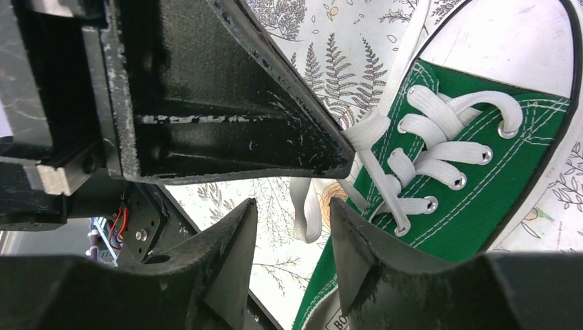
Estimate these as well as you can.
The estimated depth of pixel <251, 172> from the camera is 112 millimeters.
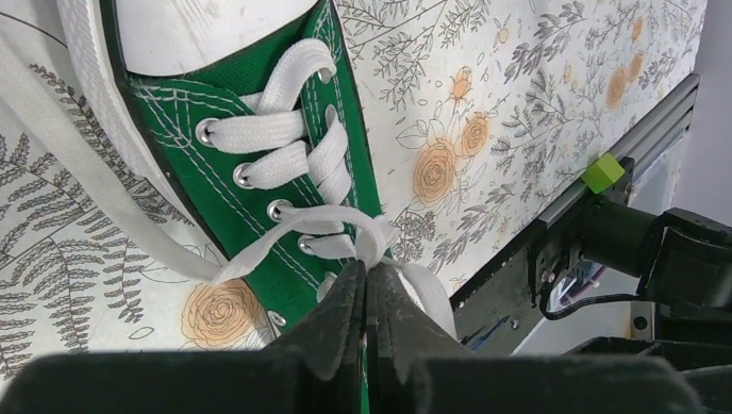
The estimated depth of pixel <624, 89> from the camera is 445 millimeters.
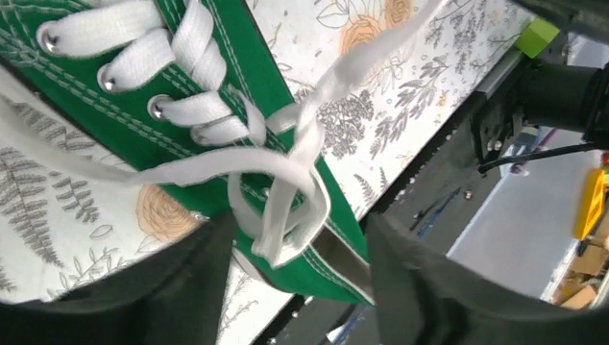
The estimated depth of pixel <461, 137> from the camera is 374 millimeters.
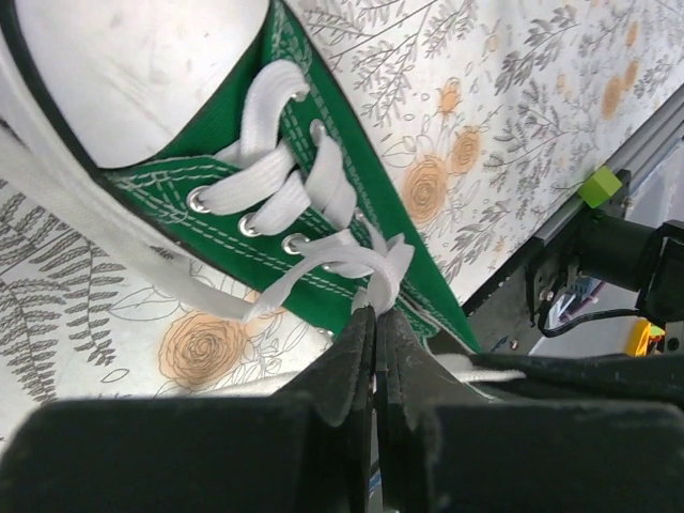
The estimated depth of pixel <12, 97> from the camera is 118 millimeters.
